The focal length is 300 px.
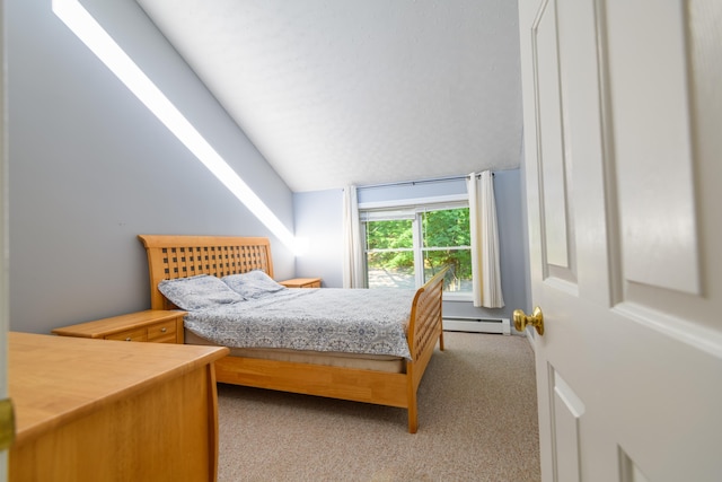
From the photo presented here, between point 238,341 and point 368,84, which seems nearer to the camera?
point 238,341

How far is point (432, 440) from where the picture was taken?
69.0 inches

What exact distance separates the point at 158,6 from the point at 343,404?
144 inches

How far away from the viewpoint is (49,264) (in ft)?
6.31

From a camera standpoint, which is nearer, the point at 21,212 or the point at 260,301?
the point at 21,212

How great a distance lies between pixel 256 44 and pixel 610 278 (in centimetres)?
324

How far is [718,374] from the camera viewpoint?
0.27 metres

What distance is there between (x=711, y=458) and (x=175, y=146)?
11.6 feet

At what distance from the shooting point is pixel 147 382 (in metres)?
0.69

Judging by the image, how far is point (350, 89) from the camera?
121 inches

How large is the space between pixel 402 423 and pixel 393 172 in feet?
10.2

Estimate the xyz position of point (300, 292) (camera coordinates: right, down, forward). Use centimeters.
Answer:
(-68, 59, 337)

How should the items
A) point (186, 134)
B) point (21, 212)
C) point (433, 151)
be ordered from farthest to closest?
point (433, 151), point (186, 134), point (21, 212)

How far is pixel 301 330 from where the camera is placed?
6.92ft

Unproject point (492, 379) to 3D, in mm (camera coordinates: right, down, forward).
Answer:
(1112, 1175, 2518)

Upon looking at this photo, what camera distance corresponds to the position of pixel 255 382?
7.25ft

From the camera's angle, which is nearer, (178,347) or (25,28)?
(178,347)

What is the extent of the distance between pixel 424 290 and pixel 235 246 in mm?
2389

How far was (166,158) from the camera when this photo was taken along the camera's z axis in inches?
109

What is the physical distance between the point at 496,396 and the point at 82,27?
4.13 m

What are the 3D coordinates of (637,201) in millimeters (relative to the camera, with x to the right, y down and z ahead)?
(361, -51, 388)

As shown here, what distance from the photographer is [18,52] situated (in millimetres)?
1843

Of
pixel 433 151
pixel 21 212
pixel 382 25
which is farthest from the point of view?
pixel 433 151
